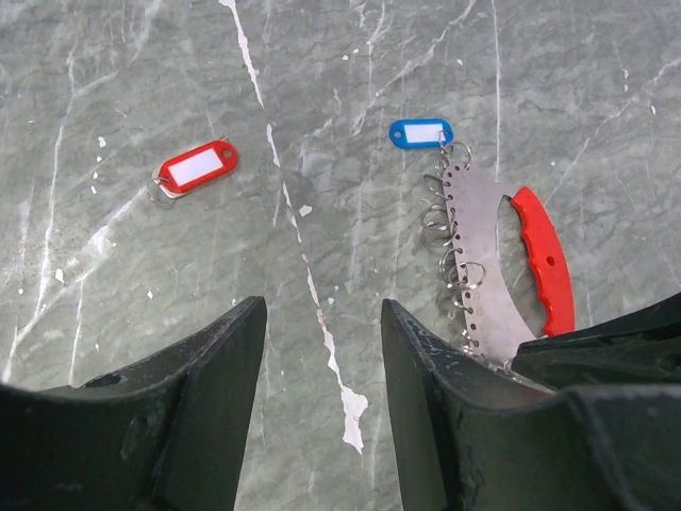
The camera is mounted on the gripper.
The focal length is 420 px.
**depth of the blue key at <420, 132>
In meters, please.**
approx. 0.30 m

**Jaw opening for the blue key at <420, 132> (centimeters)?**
approx. 2 cm

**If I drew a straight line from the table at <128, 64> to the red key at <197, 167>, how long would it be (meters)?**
approx. 0.08 m

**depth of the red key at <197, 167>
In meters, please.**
approx. 0.25 m

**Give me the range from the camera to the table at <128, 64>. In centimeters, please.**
approx. 26 cm

